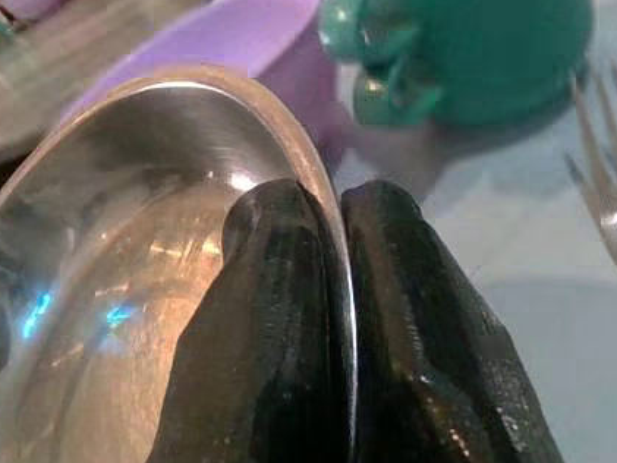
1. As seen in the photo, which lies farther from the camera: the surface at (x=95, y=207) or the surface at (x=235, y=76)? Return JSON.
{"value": "surface at (x=95, y=207)"}
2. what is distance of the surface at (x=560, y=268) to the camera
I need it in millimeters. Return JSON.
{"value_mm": 154}
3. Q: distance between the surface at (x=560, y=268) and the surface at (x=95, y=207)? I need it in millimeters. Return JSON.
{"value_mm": 133}
